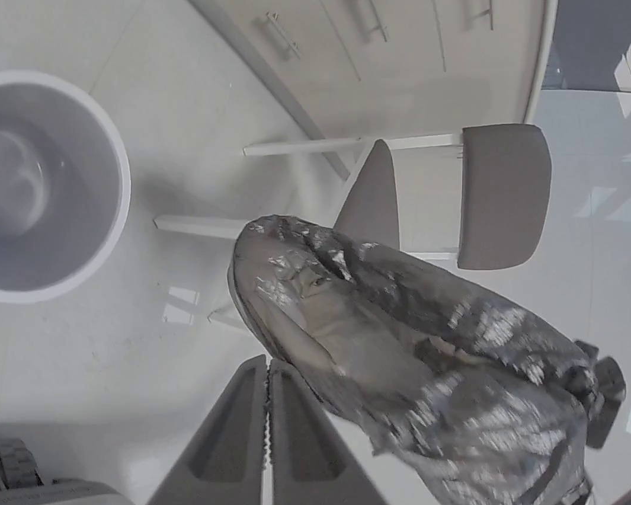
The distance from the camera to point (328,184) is 145.4 centimeters.
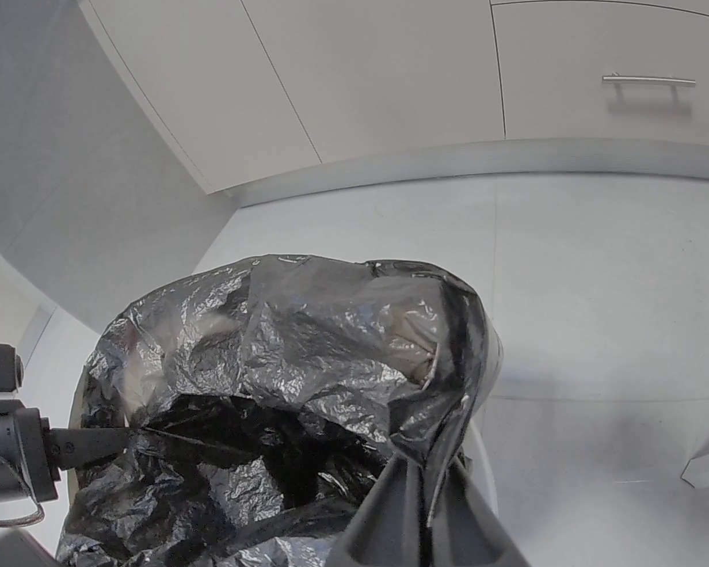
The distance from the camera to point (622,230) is 36.0 centimeters.
